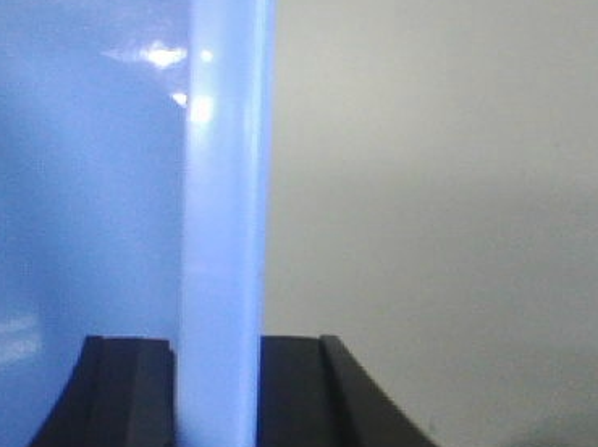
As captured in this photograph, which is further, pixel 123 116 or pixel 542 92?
pixel 542 92

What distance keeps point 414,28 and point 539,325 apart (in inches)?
17.46

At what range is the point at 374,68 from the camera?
3.782 ft

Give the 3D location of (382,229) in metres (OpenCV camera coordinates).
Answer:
(0.114, 0.008, 1.125)

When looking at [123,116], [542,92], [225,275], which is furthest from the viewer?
[542,92]

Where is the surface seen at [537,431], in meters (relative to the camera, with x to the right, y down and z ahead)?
(0.328, 0.289, 1.180)

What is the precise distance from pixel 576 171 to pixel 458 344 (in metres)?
0.31

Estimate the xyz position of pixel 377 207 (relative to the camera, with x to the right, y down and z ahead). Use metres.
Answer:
(0.108, -0.023, 1.128)

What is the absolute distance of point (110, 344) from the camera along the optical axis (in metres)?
0.11

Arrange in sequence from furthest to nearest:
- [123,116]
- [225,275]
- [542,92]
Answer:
[542,92]
[123,116]
[225,275]

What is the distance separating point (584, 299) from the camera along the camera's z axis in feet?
3.69

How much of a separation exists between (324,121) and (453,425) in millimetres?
490

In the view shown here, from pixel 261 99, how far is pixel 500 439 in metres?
1.16

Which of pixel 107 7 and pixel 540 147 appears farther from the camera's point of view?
pixel 540 147

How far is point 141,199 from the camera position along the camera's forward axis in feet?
0.70

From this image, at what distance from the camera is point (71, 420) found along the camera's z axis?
0.10 meters

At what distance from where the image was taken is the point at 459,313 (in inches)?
43.41

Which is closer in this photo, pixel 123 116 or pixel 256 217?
pixel 256 217

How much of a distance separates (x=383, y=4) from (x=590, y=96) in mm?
298

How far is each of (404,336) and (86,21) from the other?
1.00 metres

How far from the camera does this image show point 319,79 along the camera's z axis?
1234 mm

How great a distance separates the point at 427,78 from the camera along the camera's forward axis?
3.646 ft

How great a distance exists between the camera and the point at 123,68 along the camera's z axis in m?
0.22
